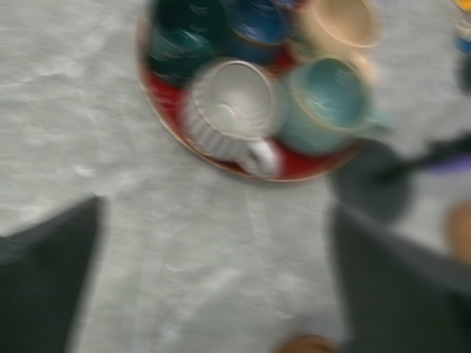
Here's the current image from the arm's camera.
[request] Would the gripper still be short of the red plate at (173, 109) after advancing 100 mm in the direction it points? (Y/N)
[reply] Y
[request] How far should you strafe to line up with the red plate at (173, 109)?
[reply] left 61 mm
